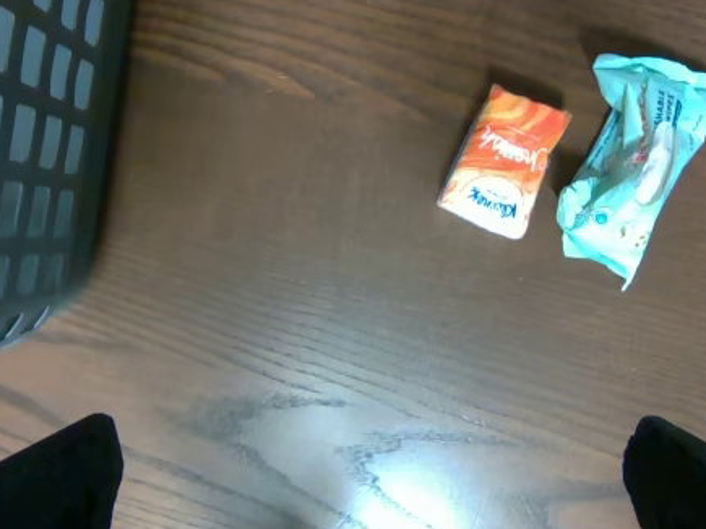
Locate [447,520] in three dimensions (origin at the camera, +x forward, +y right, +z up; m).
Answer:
(0.327, 0.059, -0.159)

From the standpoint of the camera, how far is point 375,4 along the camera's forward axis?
0.322 meters

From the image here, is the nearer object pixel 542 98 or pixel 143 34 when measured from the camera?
pixel 542 98

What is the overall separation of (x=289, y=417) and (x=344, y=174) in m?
0.158

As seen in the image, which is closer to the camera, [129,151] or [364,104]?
[364,104]

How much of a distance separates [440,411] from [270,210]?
0.540 feet

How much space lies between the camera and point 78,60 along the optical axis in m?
0.283

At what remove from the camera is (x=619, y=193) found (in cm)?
26.6

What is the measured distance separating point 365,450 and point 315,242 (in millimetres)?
134

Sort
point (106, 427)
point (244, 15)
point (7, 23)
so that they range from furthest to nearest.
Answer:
1. point (244, 15)
2. point (7, 23)
3. point (106, 427)

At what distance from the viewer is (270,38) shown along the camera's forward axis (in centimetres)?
33.2

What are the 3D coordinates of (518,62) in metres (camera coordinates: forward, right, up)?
(0.312, 0.100, 0.122)

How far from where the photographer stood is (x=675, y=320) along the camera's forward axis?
304 millimetres

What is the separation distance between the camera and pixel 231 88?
13.22 inches

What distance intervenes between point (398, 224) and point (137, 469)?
0.774ft

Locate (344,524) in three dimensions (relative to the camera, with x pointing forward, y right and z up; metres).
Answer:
(0.336, -0.005, -0.165)

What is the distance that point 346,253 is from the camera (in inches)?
12.97

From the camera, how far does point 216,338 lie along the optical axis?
0.343 m

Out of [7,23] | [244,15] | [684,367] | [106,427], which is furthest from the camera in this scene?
[244,15]

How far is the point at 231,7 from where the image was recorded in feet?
1.097

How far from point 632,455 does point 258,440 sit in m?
0.283

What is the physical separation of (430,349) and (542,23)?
20.8cm

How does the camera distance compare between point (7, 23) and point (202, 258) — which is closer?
point (7, 23)
